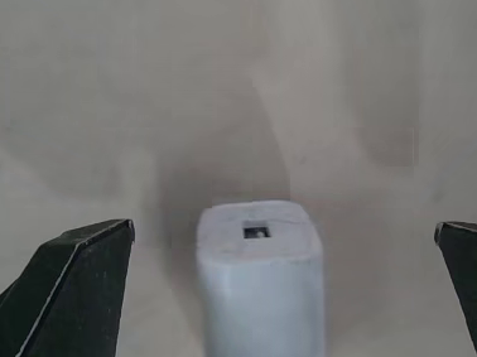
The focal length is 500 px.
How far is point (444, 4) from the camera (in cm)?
10.8
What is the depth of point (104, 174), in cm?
11.3
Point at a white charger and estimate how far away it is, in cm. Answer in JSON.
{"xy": [259, 250], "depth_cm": 9.2}
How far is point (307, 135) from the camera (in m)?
0.113
